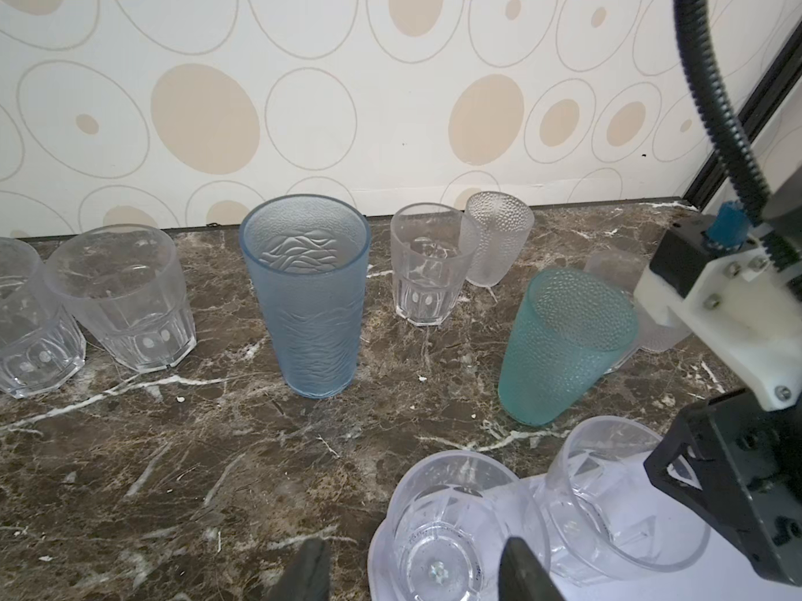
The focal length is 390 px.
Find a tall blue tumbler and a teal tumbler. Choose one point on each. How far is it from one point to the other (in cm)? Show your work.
Tall blue tumbler: at (302, 235), depth ≈ 28.9 cm
Teal tumbler: at (575, 326), depth ≈ 27.1 cm
Offset across the image ≈ 20.6 cm
Depth offset = 28.9 − 27.1 = 1.8 cm
Straight-line distance = √(offset across the image² + depth offset²) = √(20.6² + 1.8²) = 20.7 cm
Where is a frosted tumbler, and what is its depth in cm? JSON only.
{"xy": [10, 334], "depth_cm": 27.4}
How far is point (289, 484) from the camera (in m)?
0.292
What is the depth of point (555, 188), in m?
0.617
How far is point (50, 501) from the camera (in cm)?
26.7
